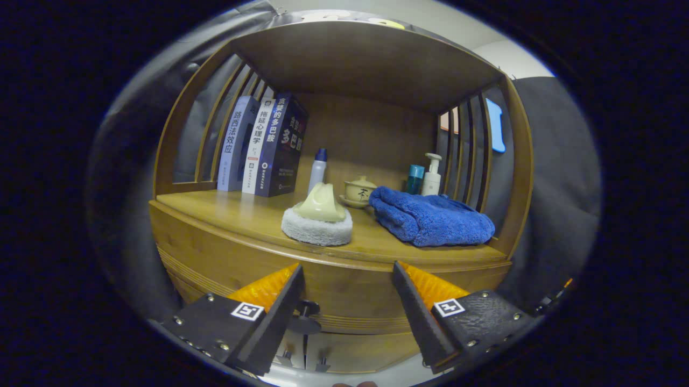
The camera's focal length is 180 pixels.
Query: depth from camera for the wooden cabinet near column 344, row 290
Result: From where the picture was taken, the wooden cabinet near column 344, row 290 is about 142 millimetres away.
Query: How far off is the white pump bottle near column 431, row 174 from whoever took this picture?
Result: The white pump bottle near column 431, row 174 lies at roughly 404 millimetres from the camera.
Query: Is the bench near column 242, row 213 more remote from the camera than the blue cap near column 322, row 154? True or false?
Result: false
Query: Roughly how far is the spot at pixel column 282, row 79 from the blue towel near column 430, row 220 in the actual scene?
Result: Taking depth into account, the spot at pixel column 282, row 79 and the blue towel near column 430, row 220 are 534 millimetres apart.
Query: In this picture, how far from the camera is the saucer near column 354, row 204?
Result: The camera is separated from the saucer near column 354, row 204 by 382 millimetres.
